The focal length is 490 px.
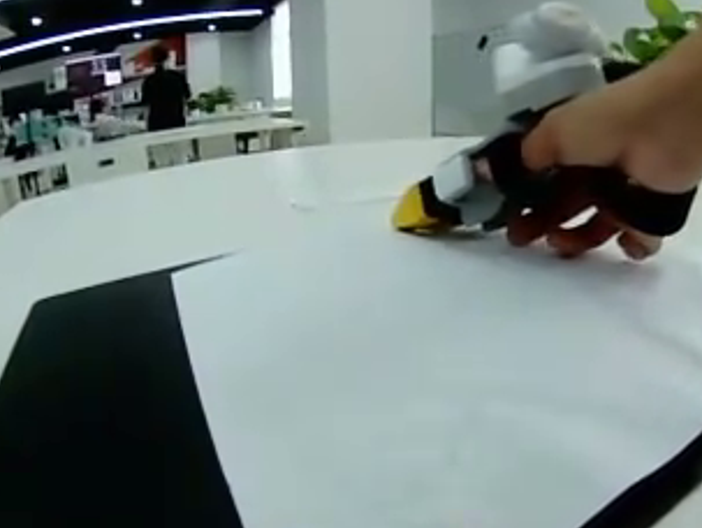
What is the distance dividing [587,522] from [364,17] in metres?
3.00

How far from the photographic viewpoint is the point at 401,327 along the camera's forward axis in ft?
0.75

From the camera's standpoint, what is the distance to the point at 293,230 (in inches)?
16.58

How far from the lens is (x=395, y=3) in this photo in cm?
271.8

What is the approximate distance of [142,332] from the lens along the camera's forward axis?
250 mm

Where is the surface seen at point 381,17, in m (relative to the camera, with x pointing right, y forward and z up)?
(0.164, 2.714, 1.518)

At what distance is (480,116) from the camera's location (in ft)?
10.91

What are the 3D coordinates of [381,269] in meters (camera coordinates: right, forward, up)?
(0.018, 0.299, -0.003)

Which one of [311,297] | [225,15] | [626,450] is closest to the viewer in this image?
[626,450]

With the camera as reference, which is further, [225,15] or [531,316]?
[225,15]

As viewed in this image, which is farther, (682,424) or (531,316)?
(531,316)

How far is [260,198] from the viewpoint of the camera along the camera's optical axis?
56.7 cm

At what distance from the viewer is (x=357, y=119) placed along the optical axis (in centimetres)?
285.6

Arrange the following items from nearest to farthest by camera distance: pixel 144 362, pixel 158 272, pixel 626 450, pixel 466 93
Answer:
pixel 626 450
pixel 144 362
pixel 158 272
pixel 466 93

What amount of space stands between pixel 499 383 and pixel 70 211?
67.3 cm

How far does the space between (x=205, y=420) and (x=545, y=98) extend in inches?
9.86

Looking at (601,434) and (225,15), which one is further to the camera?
(225,15)

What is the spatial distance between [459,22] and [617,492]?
395.4 cm

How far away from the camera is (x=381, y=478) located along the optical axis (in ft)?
0.46

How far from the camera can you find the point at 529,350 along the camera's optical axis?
196 mm

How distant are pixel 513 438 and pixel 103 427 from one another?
158 millimetres

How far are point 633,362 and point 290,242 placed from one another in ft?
0.90

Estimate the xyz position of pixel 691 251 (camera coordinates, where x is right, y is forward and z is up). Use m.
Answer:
(0.249, 0.297, 0.017)
